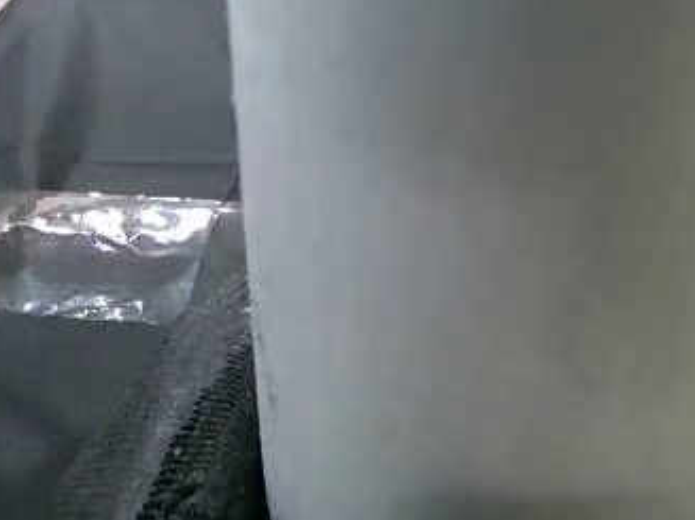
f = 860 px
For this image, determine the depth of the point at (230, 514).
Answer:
Estimated at 63 millimetres.
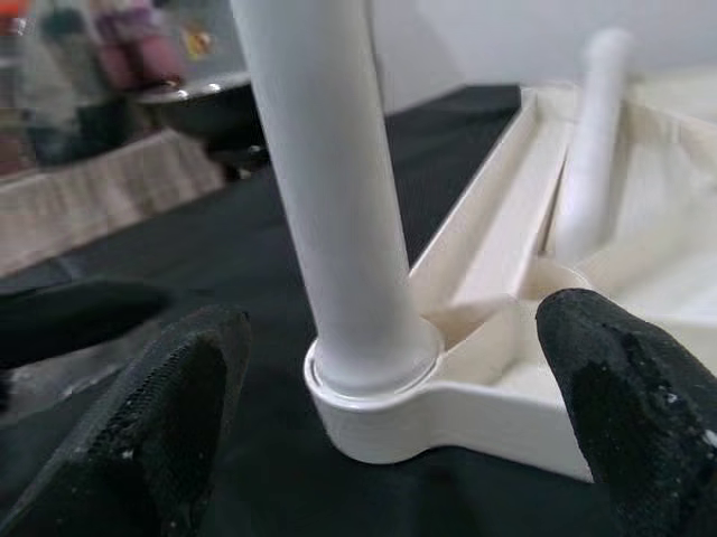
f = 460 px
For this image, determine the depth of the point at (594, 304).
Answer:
Estimated at 85 millimetres.
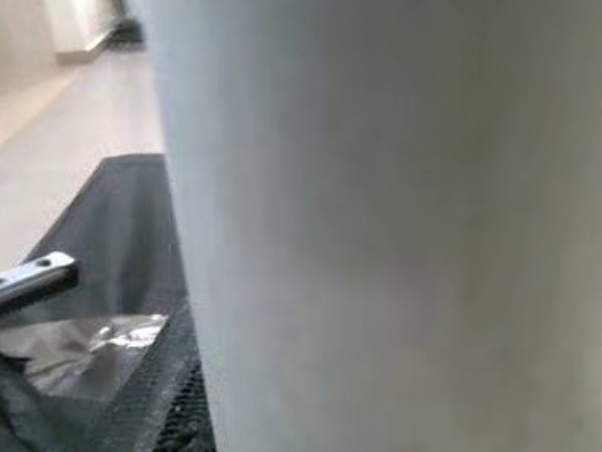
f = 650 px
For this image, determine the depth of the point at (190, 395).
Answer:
Estimated at 66 millimetres.
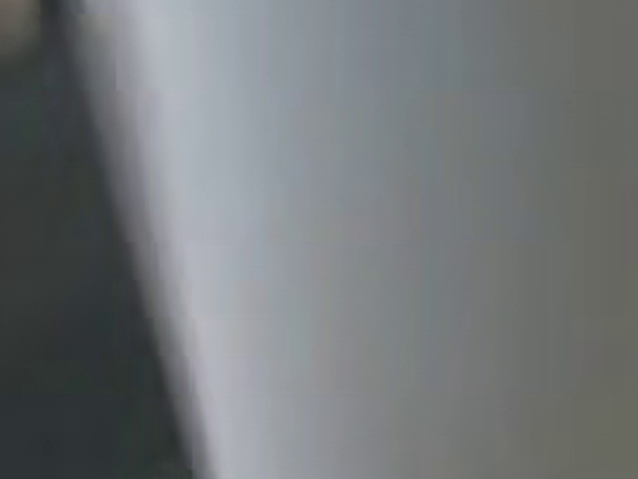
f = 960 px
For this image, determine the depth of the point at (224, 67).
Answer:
Estimated at 50 millimetres.
